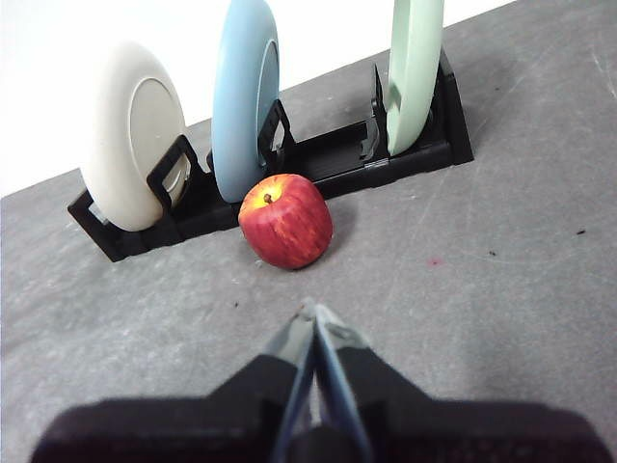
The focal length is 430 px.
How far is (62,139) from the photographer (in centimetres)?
84.2

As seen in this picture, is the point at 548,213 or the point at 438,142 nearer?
the point at 548,213

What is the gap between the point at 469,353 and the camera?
0.774 ft

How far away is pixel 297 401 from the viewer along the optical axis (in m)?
0.093

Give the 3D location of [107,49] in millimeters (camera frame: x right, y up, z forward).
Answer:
(-179, 155, 374)

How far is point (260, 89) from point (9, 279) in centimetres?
45.0

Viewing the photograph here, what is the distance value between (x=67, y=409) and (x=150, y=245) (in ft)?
0.626

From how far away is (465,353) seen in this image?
0.778 feet

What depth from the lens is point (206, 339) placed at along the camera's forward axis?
0.329 m

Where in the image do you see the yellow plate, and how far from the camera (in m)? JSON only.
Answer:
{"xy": [131, 134], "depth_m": 0.399}

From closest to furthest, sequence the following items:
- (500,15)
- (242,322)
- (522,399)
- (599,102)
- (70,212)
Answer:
(522,399) → (242,322) → (599,102) → (70,212) → (500,15)

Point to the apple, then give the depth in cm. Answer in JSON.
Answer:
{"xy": [285, 221], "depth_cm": 31.4}

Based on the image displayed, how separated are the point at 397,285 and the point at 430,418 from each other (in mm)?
244

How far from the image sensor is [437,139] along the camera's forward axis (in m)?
0.378

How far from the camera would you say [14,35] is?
0.723m

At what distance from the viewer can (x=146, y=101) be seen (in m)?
0.427

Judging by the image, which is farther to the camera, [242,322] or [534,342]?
[242,322]

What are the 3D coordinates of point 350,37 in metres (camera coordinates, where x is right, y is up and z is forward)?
(0.054, 0.304, 0.688)

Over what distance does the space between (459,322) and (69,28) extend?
769mm
